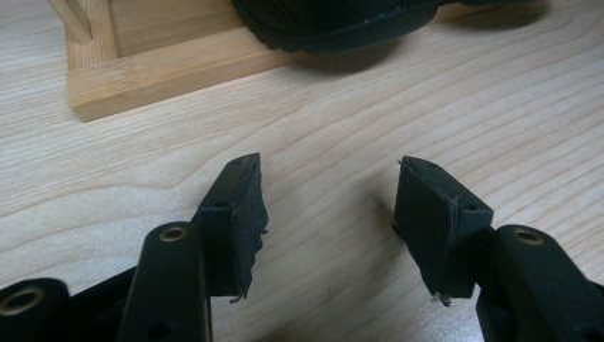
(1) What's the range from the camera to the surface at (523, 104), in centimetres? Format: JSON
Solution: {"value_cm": 13}
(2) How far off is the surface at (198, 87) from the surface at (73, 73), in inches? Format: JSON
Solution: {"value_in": 2}
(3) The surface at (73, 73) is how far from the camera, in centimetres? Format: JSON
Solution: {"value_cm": 12}
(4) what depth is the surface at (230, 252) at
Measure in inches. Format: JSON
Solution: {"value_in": 3}
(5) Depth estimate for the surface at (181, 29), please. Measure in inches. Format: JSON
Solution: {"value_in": 6}
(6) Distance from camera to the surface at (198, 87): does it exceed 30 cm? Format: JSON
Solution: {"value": false}
